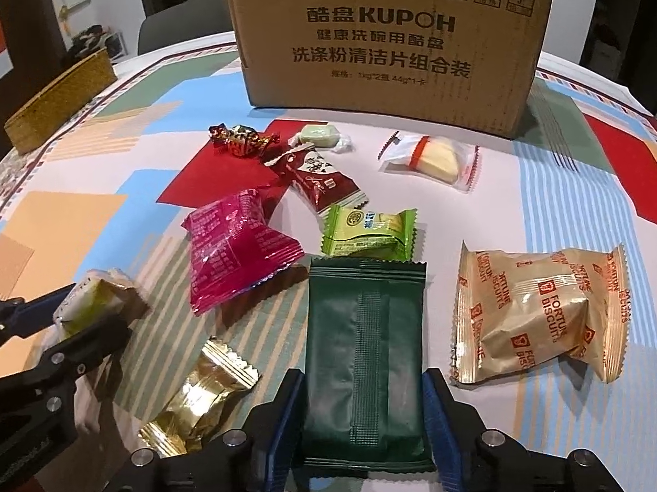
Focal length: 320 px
Query: Does the dark green packet near (x=364, y=305) have a width larger than 1.8 cm? Reply YES or NO.
Result: YES
Query: If someone slid the pink packet near (x=237, y=252) over to the cardboard box near (x=400, y=27), would it travel up or down in the frame?
Result: up
Query: The dark green packet near (x=364, y=305) is the goal: which vertical direction on screen gets the cardboard box near (x=400, y=27) there?
Result: down
Query: Pretend the robot grabs the dark green packet near (x=364, y=305) and brings it to the pink packet near (x=237, y=252). Does the gripper carry it left or right in the frame?
Result: left
Query: The cardboard box near (x=400, y=27) stays put; if you carried the pink packet near (x=237, y=252) there, would you move it right or left across the image?
Result: right
